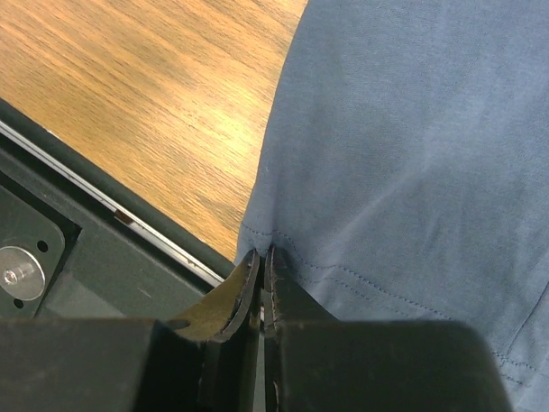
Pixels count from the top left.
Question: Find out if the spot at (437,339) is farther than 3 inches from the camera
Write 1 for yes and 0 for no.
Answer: 0

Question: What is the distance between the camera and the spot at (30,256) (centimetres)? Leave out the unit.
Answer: 18

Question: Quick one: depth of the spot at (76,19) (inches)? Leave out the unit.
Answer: 6

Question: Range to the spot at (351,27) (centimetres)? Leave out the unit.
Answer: 13

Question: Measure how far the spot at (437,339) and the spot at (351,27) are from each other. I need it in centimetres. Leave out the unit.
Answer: 12

